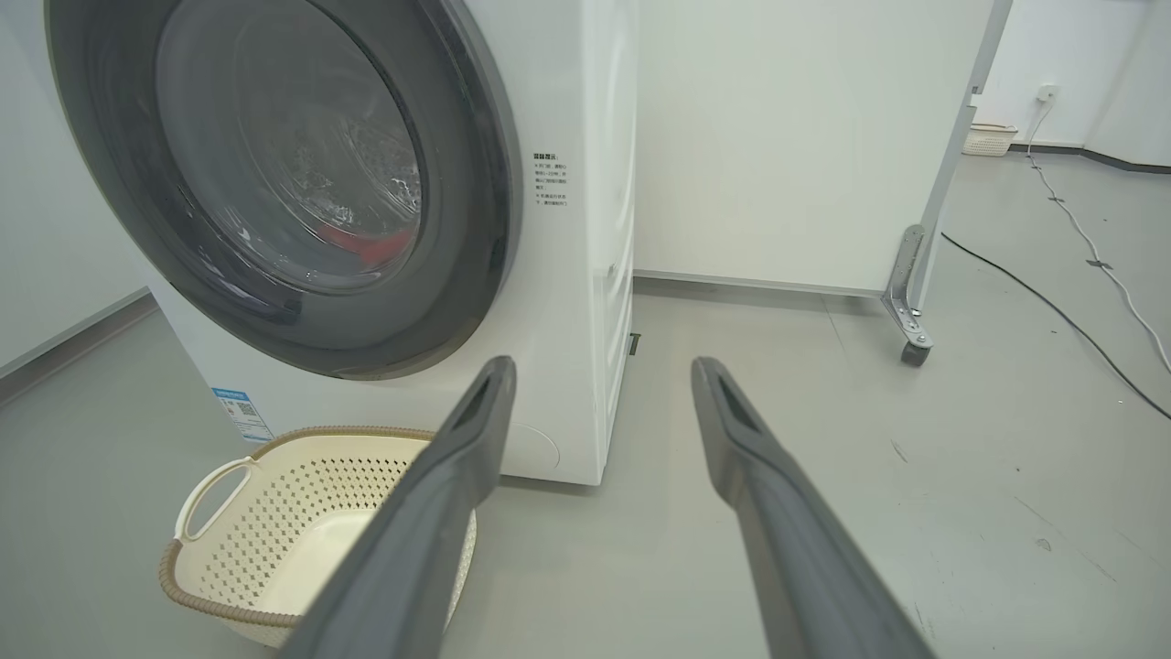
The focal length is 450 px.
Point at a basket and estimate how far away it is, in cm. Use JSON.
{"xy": [245, 570], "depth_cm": 48.5}
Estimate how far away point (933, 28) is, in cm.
69.2
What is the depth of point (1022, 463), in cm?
64.1
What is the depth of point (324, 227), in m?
0.517
